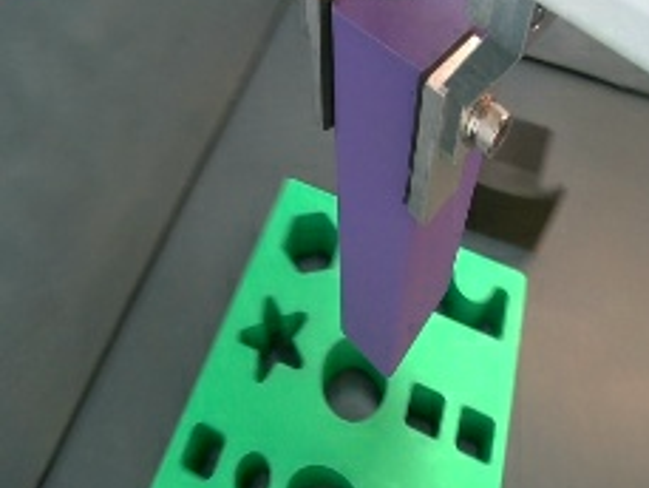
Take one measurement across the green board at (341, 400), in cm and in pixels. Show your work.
True size ≈ 22.9 cm
Edge pixels: (214, 348), (503, 467)
Size in pixels = sqrt((503 - 214)^2 + (467 - 348)^2) = 313 px
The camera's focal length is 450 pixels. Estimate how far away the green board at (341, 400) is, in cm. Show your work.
Distance from the camera = focal length * true size / size in pixels = 450 * 22.9 / 313 = 32.9 cm
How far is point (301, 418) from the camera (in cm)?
33.1
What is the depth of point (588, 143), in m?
0.530
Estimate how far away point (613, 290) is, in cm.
44.2
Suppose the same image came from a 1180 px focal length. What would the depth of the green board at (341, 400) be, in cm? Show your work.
Distance from the camera = focal length * true size / size in pixels = 1180 * 22.9 / 313 = 86.3 cm
